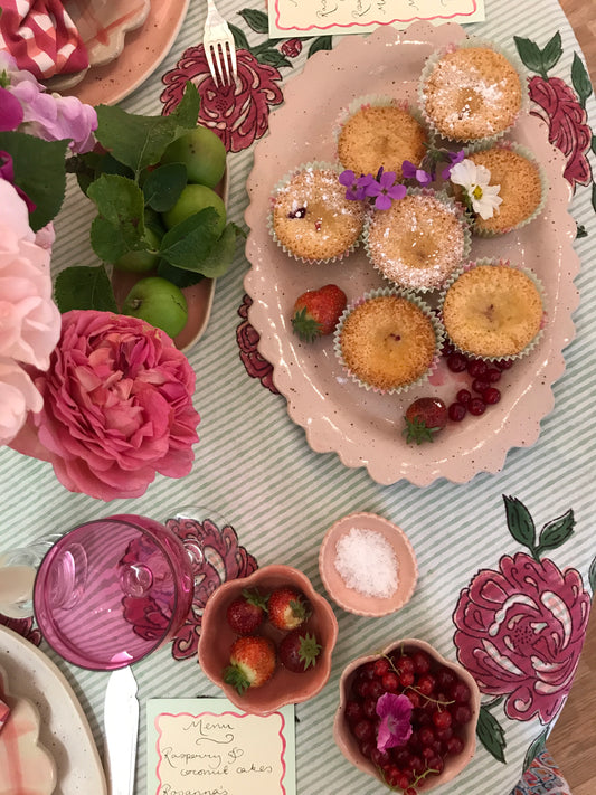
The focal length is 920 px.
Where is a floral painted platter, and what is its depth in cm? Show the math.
Pixel: (284, 281)
Edges: (341, 43), (448, 479)
Size in pixels = √((448 - 341)² + (479 - 43)²) = 449 px
Physical size ≈ 31.5 cm
Distance from the camera = focal length × physical size / size in pixels = 920 × 31.5 / 449 = 64.5 cm
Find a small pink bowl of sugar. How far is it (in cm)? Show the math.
Pixel: (368, 565)
Edges: (340, 519), (394, 611)
Size in pixels = √((394 - 340)² + (611 - 519)²) = 107 px
Physical size ≈ 7.1 cm
Distance from the camera = focal length × physical size / size in pixels = 920 × 7.1 / 107 = 61.0 cm
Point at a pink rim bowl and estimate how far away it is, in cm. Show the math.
Pixel: (281, 677)
Edges: (249, 575), (283, 704)
Size in pixels = √((283 - 249)² + (704 - 575)²) = 133 px
Physical size ≈ 8.7 cm
Distance from the camera = focal length × physical size / size in pixels = 920 × 8.7 / 133 = 60.2 cm
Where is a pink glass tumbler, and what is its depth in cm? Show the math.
Pixel: (113, 592)
Edges: (46, 639), (181, 542)
Size in pixels = √((181 - 46)² + (639 - 542)²) = 166 px
Physical size ≈ 10.0 cm
Distance from the camera = focal length × physical size / size in pixels = 920 × 10.0 / 166 = 55.4 cm
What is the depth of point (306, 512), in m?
0.63
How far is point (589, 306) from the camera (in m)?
0.64
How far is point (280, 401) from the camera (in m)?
0.65
